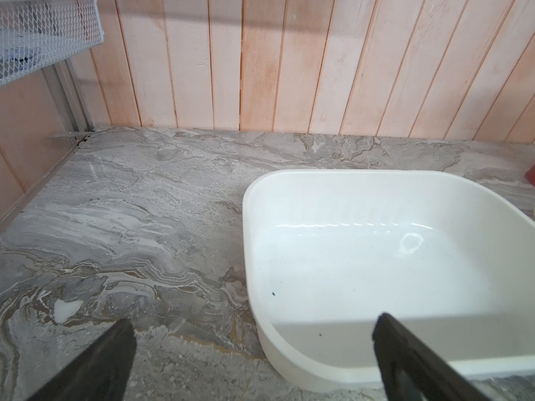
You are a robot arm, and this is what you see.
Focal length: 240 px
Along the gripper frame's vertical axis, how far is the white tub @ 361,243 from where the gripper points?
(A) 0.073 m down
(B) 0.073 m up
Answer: (A) 0.073 m down
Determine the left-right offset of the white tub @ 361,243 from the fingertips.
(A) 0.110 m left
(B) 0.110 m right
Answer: (B) 0.110 m right
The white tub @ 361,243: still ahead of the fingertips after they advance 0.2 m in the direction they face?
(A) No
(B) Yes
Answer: (A) No
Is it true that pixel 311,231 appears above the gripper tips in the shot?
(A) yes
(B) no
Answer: (A) yes
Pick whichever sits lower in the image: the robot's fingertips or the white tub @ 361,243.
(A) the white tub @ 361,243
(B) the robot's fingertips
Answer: (B) the robot's fingertips
